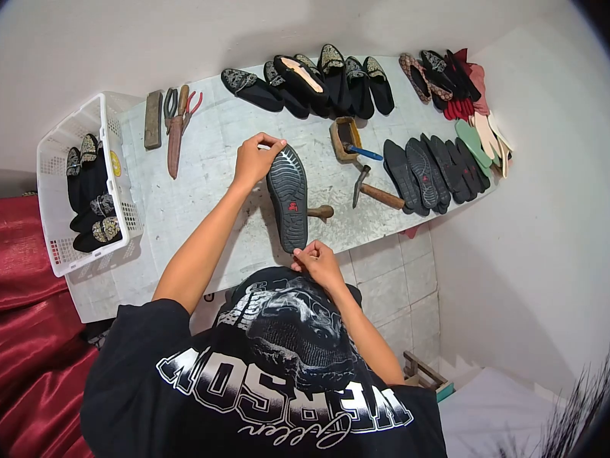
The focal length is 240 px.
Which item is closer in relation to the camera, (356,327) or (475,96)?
(356,327)

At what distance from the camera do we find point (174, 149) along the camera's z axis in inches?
23.56

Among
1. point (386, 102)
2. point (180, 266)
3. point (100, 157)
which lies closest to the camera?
point (180, 266)

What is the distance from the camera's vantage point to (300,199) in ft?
1.657

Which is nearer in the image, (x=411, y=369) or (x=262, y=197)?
(x=262, y=197)

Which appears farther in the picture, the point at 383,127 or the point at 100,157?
the point at 383,127

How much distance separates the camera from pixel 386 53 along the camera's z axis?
728 mm

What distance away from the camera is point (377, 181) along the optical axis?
74.4 cm

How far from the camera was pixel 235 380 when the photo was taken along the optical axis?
0.634ft

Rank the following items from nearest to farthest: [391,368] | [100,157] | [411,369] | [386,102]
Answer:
[391,368], [100,157], [386,102], [411,369]

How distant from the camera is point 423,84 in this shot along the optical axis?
2.411 feet

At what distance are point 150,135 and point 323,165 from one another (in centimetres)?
55.4

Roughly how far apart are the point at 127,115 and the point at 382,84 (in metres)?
0.937

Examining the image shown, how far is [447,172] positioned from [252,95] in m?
0.757

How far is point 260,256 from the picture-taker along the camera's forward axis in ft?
2.203

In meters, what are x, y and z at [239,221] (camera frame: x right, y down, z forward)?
(-0.187, -0.021, 0.651)

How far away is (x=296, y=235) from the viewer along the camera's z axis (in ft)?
1.704

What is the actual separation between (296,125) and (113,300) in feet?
2.818

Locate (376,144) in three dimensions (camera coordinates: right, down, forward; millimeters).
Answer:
(248, -286, 741)

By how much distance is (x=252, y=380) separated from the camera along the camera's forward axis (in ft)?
0.647

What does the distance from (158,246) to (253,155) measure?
0.438m

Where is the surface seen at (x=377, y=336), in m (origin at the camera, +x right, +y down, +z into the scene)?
(0.149, 0.217, 0.424)

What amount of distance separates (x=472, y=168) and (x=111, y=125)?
1.383 m
